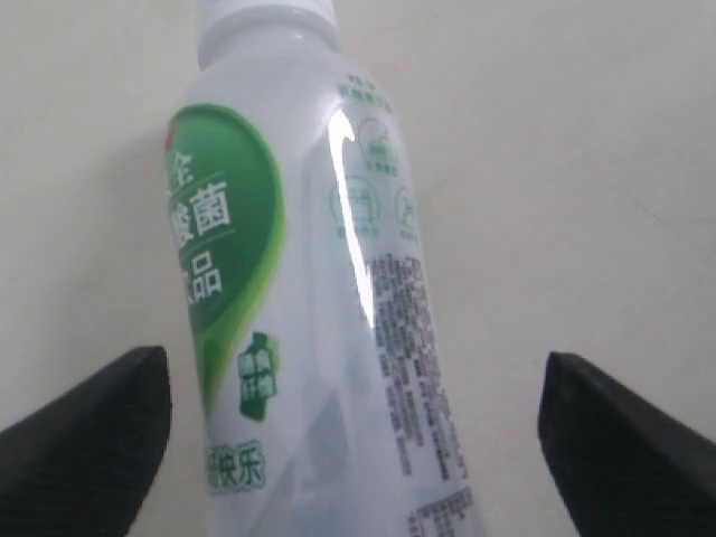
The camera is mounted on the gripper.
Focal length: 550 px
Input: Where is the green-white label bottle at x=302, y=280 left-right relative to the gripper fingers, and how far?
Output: left by 1.2 cm
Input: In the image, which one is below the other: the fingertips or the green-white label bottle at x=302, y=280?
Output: the fingertips
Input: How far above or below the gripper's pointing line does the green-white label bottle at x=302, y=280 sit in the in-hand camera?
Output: up by 2.7 cm
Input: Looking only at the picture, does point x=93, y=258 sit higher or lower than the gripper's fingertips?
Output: higher
